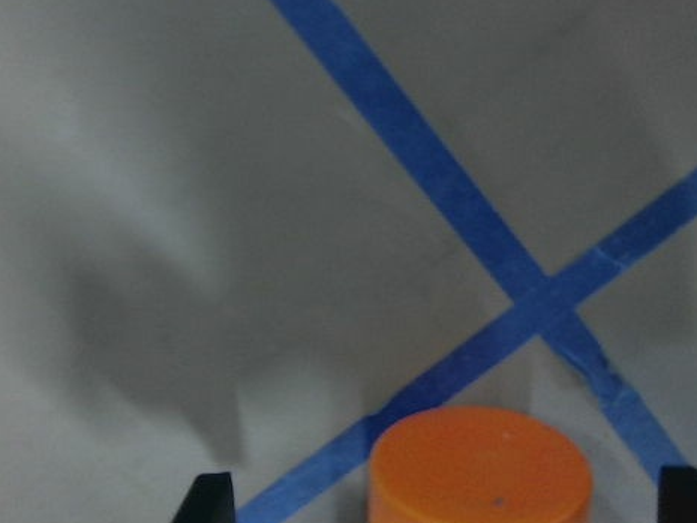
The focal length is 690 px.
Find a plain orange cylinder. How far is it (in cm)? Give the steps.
Location: (480, 492)
Edges: (369, 499), (589, 499)
Size in the image = 589 − 369 = 220 px
True size ≈ 4.6 cm
Distance = focal length × true size / size in the image = 690 × 4.6 / 220 = 14.4 cm
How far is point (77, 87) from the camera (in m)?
0.14
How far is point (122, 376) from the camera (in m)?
0.15
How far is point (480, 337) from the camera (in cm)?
16.2
